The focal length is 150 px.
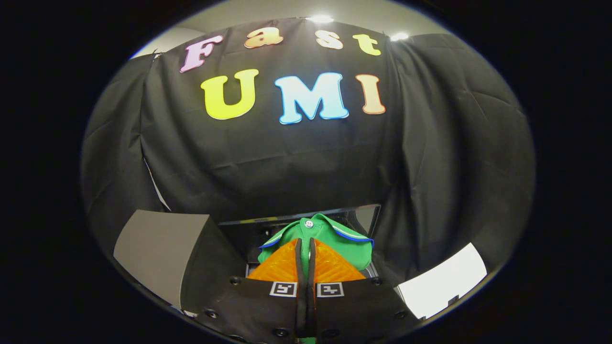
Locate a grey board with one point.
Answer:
[158, 248]

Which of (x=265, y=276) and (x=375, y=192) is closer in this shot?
(x=265, y=276)

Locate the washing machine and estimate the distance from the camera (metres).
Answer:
[258, 234], 0.302 metres

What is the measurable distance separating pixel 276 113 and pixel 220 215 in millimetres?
794

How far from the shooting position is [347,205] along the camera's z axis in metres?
1.024

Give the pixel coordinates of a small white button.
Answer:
[309, 223]

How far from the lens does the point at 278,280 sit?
0.226 feet

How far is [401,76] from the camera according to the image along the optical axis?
0.661m

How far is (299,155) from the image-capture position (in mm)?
807

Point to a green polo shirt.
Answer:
[330, 239]

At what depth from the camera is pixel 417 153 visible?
0.720 meters

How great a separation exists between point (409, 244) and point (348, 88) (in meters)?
1.182

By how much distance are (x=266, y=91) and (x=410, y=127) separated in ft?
2.727

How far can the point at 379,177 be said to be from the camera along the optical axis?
101.0 centimetres

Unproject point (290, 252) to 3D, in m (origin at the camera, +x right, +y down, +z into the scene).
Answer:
(-0.016, 0.072, 0.110)

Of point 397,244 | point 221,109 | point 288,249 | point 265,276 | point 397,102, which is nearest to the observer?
point 265,276

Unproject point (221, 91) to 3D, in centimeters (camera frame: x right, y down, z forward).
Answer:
(-46.2, -49.1, 57.9)

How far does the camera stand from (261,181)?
0.825 metres

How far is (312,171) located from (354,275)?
784 millimetres

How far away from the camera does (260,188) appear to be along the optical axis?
0.838 meters

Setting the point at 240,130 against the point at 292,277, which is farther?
the point at 240,130
